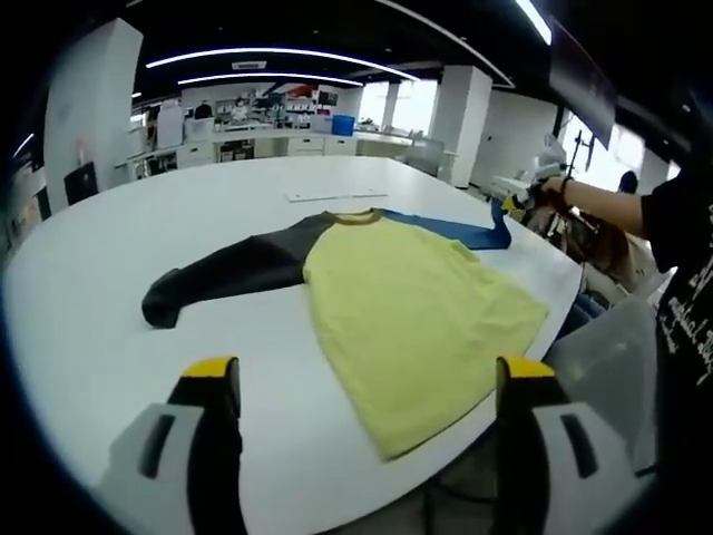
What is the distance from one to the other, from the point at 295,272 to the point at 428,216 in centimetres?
40.1

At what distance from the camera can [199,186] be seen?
0.60 meters

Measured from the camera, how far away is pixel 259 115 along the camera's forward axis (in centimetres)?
463.3

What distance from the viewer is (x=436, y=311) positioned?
0.30m

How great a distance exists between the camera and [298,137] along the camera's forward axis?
6.959ft

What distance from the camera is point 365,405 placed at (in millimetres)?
186

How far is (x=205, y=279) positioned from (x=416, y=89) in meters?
6.72

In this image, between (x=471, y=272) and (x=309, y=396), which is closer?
(x=309, y=396)

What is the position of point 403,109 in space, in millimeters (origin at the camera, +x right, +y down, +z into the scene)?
(1037, -4130, 5371)

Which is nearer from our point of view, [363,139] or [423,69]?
[363,139]

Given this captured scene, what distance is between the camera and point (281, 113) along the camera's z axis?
4.71m

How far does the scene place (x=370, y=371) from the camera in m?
0.22

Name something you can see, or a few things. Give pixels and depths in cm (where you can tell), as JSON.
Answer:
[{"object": "thin pale strip", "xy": [323, 196], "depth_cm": 60.2}, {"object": "white table", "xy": [78, 290]}]

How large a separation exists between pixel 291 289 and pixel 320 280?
0.04 meters

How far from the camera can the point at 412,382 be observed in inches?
8.29

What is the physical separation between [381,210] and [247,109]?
6.19 m

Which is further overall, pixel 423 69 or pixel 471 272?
pixel 423 69

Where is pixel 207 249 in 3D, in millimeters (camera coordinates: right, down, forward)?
(-273, -22, 341)
